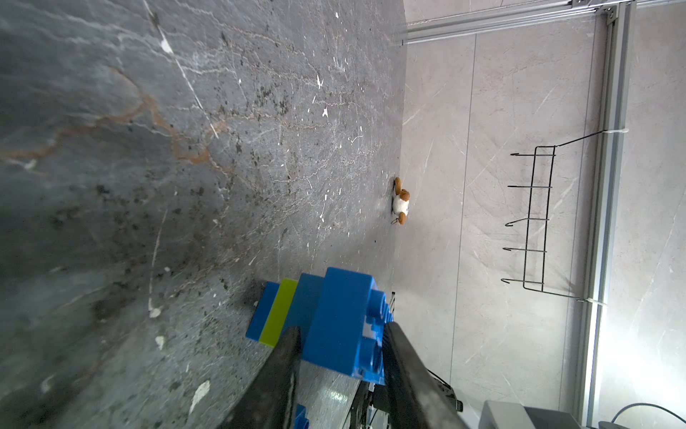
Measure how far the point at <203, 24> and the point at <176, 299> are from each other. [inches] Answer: roughly 4.3 in
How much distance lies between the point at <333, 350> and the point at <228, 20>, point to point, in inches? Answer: I'd say 5.7 in.
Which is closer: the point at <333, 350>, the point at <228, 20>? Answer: The point at <333, 350>, it seems.
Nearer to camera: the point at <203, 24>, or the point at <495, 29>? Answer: I'd say the point at <203, 24>.
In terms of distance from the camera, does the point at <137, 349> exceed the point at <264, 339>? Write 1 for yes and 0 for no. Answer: 0
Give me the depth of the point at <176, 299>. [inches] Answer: Approximately 3.9 in.
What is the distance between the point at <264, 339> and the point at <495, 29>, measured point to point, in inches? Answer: About 33.6 in, straight-line.
